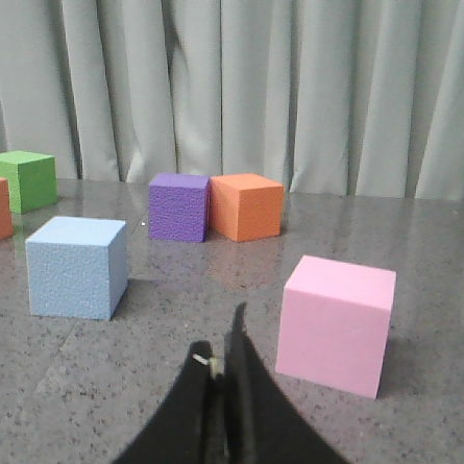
Is the pointing axis of your fingers within 40 mm of the block seen at (337, 302)?
no
Tell me how much farther the gripper must advance to line up with the block seen at (337, 302).
169 mm
